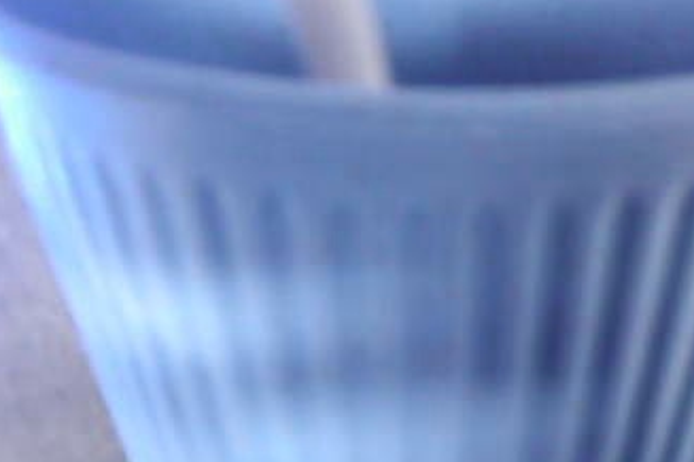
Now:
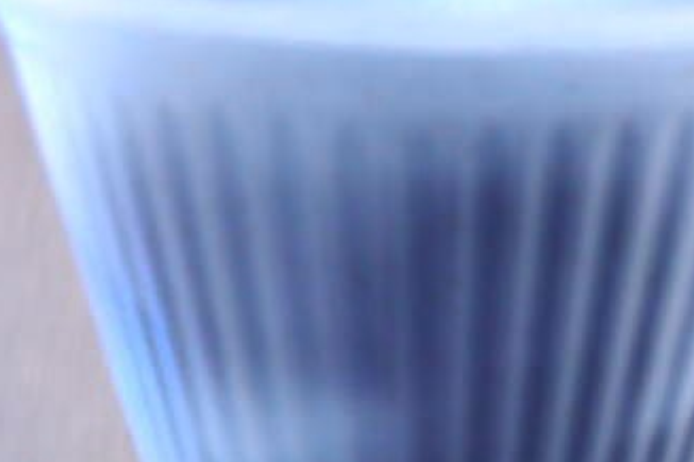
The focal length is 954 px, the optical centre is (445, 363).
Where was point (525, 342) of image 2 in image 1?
moved
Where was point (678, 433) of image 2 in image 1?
moved
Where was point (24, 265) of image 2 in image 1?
hidden
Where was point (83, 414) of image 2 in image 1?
hidden
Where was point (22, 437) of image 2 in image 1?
[12, 251]
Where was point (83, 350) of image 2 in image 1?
hidden
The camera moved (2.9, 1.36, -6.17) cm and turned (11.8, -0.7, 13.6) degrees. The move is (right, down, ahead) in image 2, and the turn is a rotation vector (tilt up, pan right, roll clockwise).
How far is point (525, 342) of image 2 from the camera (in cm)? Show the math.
Same point in image 1: it moved, so can't triangulate
Depth ≈ 6.6 cm
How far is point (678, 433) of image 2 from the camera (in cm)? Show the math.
Same point in image 1: it moved, so can't triangulate
Depth ≈ 7.8 cm
